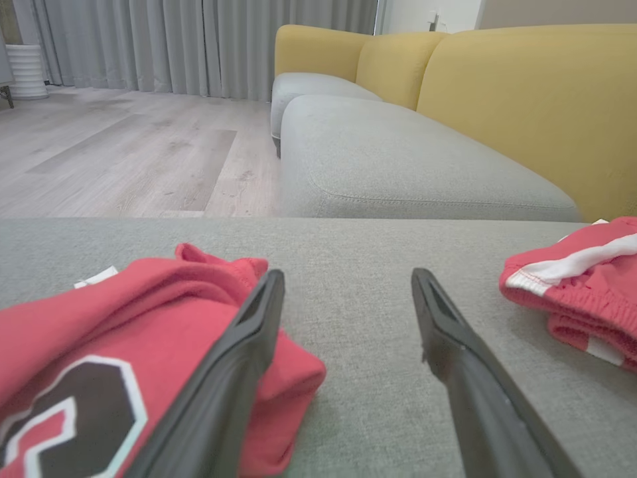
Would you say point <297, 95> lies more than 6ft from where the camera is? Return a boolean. false
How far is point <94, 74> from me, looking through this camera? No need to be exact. 10ft
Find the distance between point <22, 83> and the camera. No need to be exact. 8ft
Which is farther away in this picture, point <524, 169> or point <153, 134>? point <153, 134>
